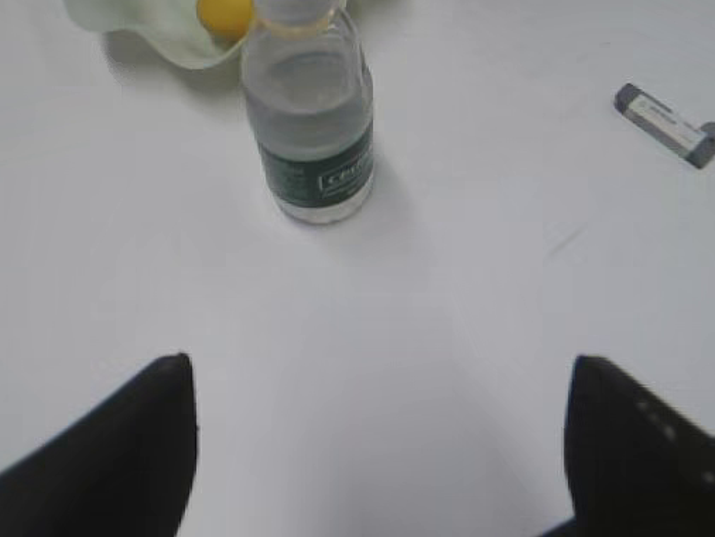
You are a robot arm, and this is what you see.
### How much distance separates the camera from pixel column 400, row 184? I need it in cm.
39.6

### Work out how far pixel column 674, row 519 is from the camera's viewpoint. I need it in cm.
8.4

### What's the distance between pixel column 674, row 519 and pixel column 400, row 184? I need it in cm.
32.2

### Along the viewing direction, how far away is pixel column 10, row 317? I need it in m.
0.369

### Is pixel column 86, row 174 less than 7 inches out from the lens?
no

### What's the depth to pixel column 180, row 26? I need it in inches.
17.1

